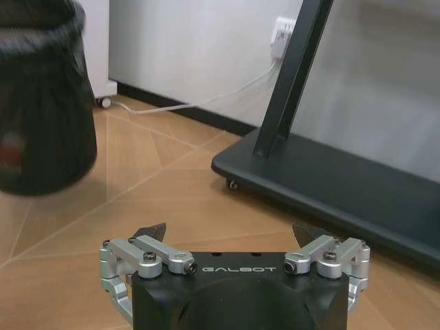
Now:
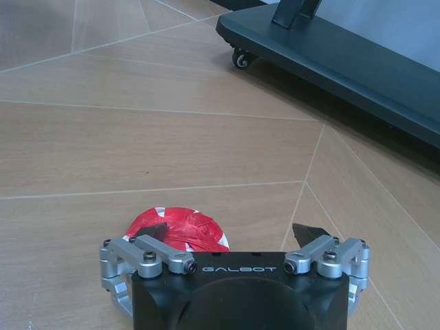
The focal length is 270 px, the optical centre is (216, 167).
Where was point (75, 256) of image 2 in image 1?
out of view
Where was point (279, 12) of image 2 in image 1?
[259, 142]
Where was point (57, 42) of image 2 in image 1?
[95, 193]
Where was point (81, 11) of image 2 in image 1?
[110, 160]
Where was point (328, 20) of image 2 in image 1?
[302, 133]
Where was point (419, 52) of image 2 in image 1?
[379, 153]
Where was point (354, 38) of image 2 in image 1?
[323, 149]
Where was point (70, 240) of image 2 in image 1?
out of view
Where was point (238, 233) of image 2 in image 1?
out of view
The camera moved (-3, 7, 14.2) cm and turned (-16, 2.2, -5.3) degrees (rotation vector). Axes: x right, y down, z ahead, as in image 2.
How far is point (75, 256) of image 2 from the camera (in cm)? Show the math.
Match in image 1: out of view, so can't triangulate
Estimated depth: about 21.0 cm
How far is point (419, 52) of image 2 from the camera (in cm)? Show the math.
Match in image 1: (379, 153)
Lens distortion: small
Without the rotation = (379, 153) rotated by (16, -2.2, 5.3) degrees = (376, 91)
Parallax in x = 376 - 419 = -43 px
Pixels from centre = 376 - 216 = 160 px
Depth = (focal length * move right - pixels from centre * move ahead) / parallax = (270 * (-3) - 160 * 14.2) / (-43) = (-810 - 2272) / (-43) = -3082 / (-43) = 71.7 cm
